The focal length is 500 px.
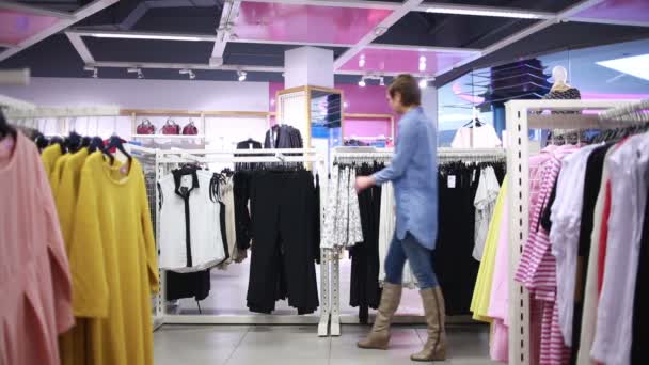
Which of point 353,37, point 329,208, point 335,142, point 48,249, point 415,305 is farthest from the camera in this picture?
point 335,142

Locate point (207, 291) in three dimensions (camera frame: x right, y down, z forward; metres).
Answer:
(-0.97, 0.91, 4.18)

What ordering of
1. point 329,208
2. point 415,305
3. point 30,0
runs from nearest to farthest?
point 329,208 → point 415,305 → point 30,0

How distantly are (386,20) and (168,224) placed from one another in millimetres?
3899

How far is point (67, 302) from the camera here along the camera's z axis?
157 cm

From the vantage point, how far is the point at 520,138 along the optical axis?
200 cm

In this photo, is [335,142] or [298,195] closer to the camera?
[298,195]

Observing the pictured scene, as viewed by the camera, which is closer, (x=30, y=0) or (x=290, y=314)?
(x=290, y=314)

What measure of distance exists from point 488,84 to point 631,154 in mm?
7319

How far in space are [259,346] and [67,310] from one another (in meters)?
2.02

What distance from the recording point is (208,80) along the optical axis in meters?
9.78

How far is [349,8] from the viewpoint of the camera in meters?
5.88

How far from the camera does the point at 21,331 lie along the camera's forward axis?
1406 mm

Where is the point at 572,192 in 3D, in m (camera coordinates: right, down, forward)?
(0.80, 0.03, 1.63)

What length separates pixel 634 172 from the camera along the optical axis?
4.44ft

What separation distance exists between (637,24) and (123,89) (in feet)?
27.8

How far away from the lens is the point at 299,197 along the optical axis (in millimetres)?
3766

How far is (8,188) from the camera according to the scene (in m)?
1.40

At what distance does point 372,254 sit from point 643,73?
502cm

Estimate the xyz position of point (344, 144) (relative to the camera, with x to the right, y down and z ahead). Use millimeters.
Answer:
(310, -595, 7898)

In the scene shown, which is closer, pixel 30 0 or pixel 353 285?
pixel 353 285

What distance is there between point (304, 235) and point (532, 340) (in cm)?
199

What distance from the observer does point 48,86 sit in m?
9.41
